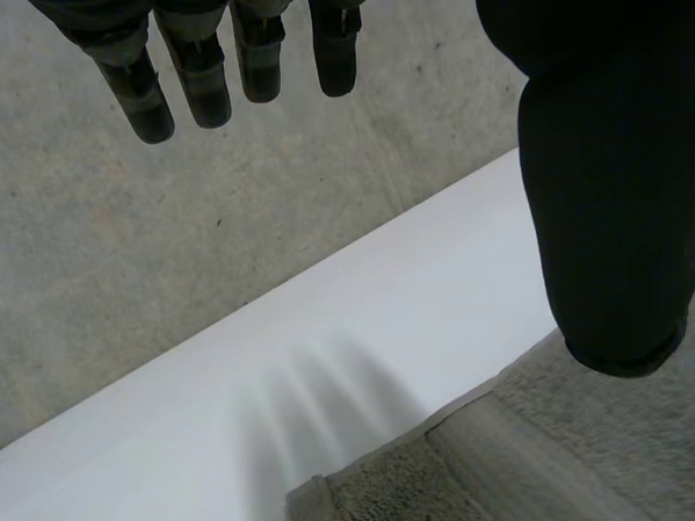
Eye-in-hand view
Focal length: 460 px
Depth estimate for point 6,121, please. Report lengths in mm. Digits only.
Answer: 436
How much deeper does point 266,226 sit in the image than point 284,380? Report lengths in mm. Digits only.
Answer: 169
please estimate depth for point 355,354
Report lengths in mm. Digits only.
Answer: 357
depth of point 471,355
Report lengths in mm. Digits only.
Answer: 298
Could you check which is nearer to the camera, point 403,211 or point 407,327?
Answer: point 407,327
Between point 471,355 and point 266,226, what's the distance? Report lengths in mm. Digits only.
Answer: 315
